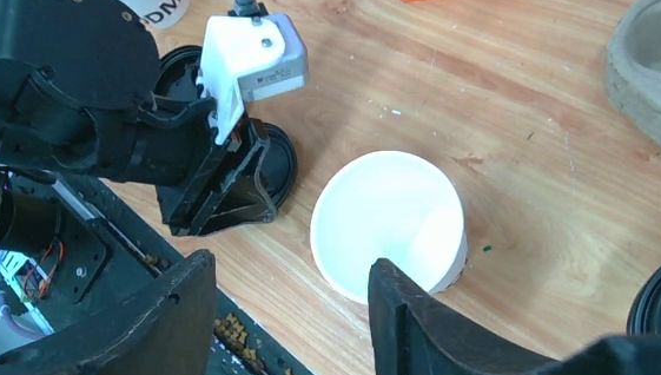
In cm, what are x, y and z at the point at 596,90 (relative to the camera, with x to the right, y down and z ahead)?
(18.8, -6.8, 36.4)

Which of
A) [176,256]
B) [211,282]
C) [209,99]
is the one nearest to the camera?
[211,282]

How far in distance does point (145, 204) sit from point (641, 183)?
0.428 meters

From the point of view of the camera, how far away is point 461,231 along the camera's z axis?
0.264 metres

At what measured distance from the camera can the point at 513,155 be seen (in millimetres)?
376

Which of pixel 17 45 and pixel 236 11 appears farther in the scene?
pixel 236 11

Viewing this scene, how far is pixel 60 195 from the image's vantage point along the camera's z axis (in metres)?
0.554

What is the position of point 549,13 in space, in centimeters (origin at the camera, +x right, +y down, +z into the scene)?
(16.6, -13.1, 39.1)

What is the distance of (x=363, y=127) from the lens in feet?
1.411

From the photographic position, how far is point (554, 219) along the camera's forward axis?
35.4 centimetres

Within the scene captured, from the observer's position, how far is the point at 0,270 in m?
0.567

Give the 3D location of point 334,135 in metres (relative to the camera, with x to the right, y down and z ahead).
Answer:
(0.003, -0.045, 0.440)

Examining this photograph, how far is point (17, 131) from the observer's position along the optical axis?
0.244m

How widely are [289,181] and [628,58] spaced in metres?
0.257

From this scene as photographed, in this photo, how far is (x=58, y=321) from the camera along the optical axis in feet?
1.674

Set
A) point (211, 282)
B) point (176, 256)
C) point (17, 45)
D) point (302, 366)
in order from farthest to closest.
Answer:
point (176, 256), point (302, 366), point (17, 45), point (211, 282)

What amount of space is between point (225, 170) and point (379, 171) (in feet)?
0.326

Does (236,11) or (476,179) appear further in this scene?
(476,179)

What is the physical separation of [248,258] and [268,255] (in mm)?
20

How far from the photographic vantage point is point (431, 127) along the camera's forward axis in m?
0.406

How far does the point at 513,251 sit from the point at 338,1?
27.3 centimetres

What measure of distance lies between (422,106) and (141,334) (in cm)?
35.7

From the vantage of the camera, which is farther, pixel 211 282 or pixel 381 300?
pixel 211 282
